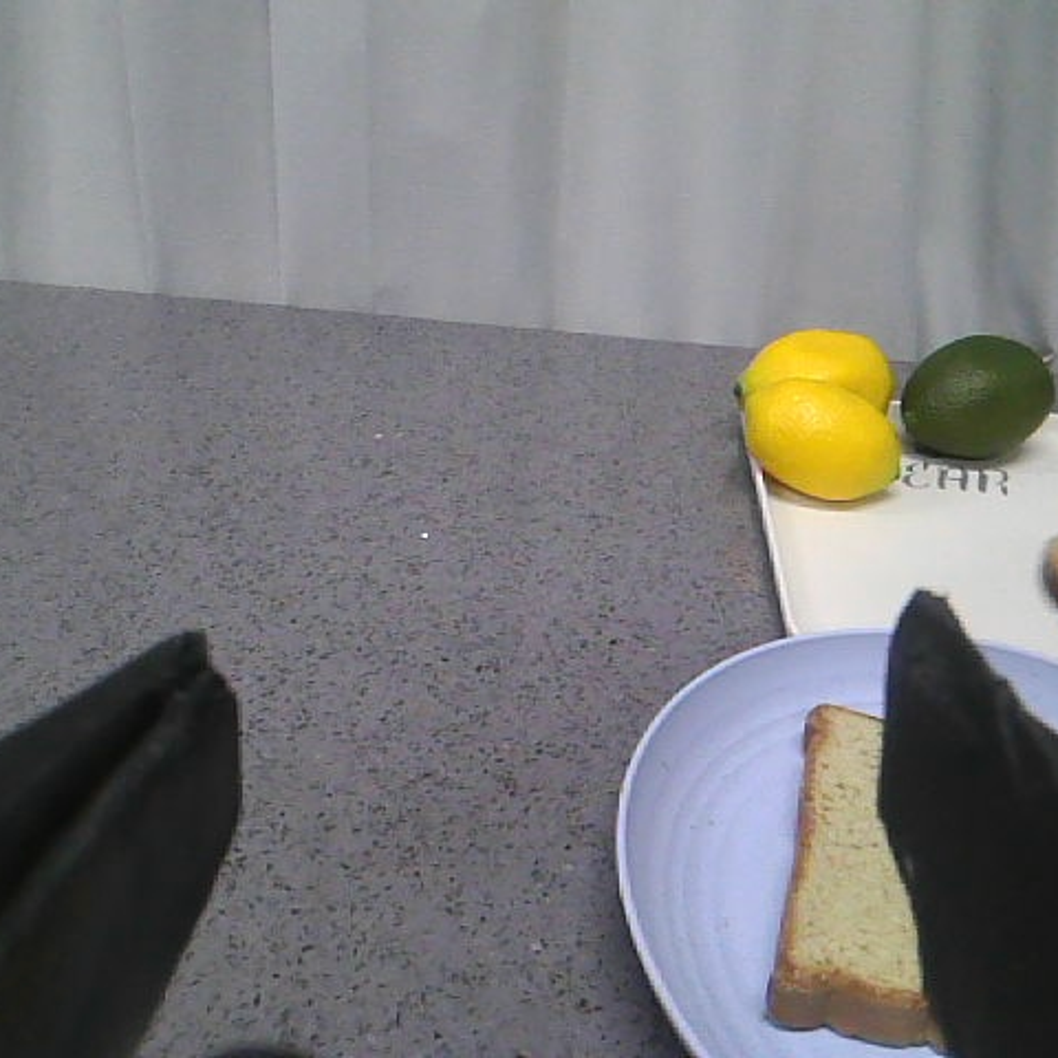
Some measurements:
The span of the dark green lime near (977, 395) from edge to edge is 7.7 centimeters.
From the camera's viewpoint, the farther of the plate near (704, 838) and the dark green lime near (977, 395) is the dark green lime.
